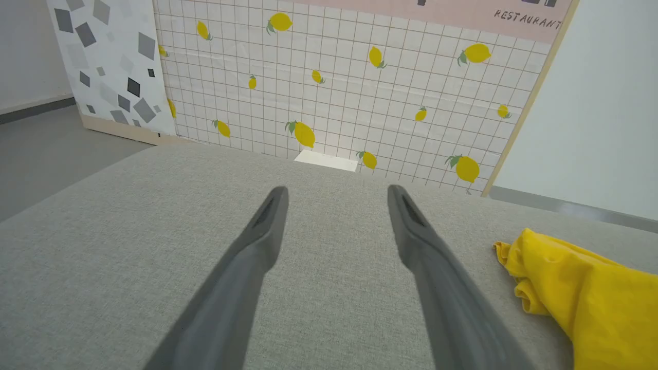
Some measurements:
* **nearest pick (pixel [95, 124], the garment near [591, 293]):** garment near [591, 293]
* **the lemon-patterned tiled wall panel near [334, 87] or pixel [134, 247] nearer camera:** pixel [134, 247]
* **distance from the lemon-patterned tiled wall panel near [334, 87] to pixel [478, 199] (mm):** 604
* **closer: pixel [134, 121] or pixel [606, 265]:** pixel [606, 265]
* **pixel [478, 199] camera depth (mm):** 397
